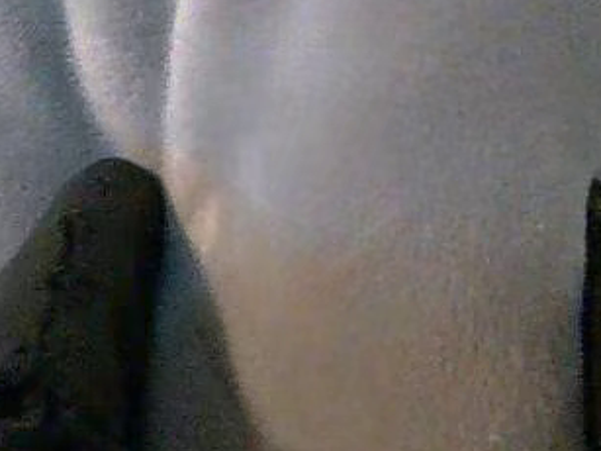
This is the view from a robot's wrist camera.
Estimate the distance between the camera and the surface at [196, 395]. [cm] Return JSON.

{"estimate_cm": 8.2}

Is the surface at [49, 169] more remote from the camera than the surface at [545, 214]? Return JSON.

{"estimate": true}

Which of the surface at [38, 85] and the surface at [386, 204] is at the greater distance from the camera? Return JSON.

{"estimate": "surface at [38, 85]"}

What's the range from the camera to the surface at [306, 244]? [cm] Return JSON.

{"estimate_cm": 7.8}

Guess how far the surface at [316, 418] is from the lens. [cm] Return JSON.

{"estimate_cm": 7.8}

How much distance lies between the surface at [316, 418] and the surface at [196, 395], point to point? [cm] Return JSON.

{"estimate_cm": 1.3}

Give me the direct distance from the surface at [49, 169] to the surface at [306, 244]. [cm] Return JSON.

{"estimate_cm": 4.0}

